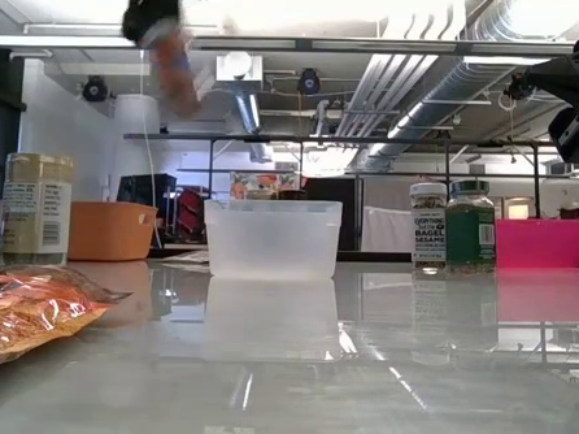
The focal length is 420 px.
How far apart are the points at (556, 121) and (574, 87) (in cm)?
8.9
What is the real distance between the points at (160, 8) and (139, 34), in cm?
7.4
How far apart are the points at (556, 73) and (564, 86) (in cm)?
1.7
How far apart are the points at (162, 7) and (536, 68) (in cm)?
38.3
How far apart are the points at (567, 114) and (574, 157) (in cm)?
5.6
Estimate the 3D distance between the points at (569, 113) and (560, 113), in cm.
1.0
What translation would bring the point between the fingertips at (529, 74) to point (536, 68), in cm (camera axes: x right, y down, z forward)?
0.5, -0.5, -0.3
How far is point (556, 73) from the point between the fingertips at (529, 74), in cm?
2.1
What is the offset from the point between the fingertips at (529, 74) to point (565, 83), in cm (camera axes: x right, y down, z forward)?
2.5, 1.1, -1.2
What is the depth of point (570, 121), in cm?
46.0
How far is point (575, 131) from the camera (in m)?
0.44
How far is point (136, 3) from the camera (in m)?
0.45
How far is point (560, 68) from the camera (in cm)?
37.6
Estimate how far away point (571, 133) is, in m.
0.44
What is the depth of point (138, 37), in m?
0.52
